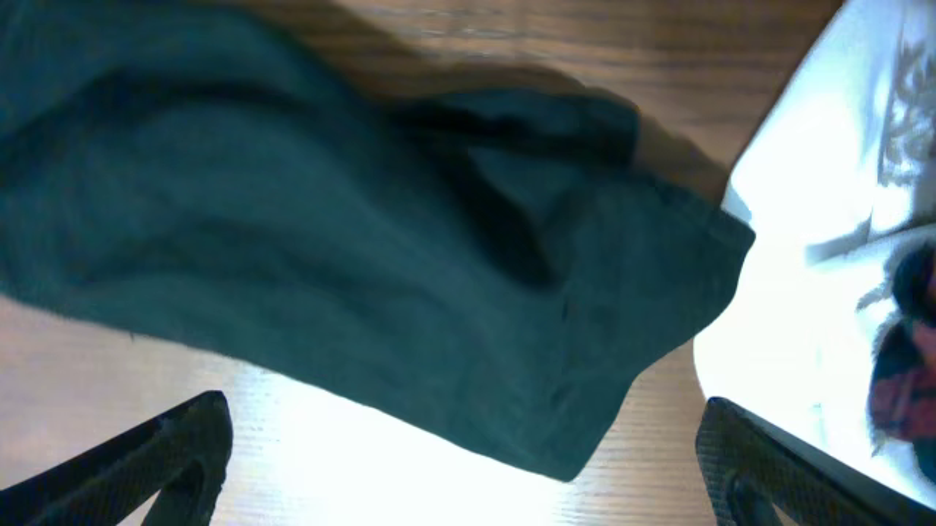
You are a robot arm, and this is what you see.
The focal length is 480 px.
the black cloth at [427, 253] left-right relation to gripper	Left
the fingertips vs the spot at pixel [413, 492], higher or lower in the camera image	Higher
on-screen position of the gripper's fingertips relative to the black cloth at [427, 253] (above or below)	Below
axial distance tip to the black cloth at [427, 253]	2.8 inches
